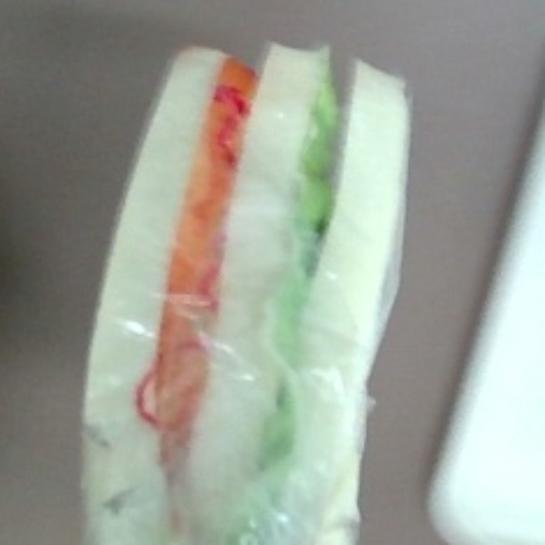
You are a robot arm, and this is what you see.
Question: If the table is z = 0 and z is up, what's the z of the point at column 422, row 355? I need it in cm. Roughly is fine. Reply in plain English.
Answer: It's 0 centimetres up.

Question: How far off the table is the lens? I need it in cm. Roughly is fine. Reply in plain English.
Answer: The camera is at 37 centimetres.

